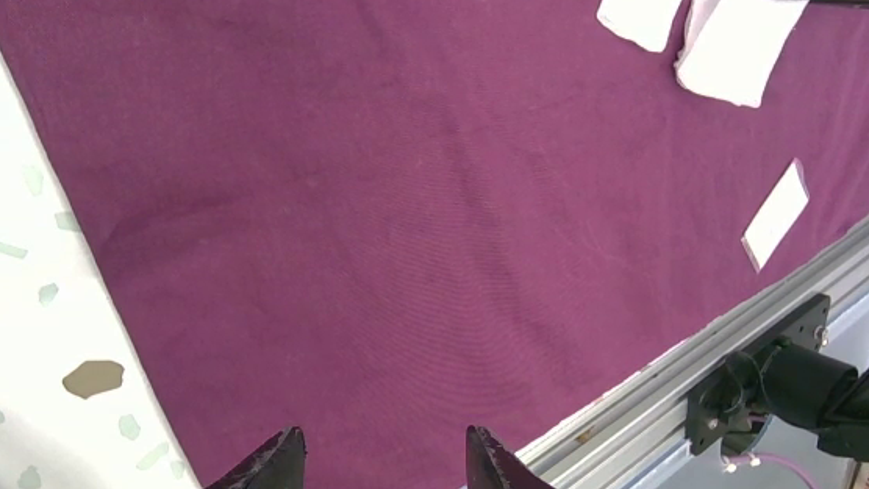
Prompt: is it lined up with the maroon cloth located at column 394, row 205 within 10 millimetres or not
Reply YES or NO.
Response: NO

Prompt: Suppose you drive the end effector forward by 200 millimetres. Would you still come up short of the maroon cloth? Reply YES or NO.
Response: NO

